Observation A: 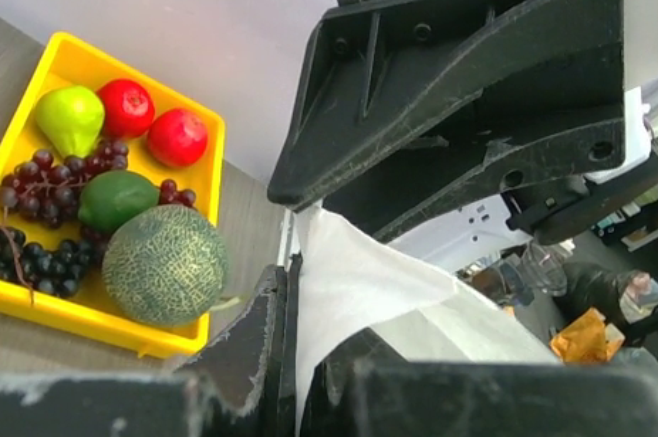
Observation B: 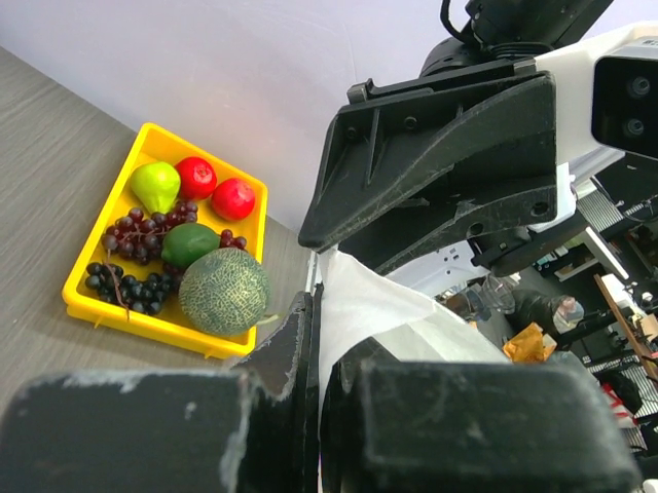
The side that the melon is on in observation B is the left.
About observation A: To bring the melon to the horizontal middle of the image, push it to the right.
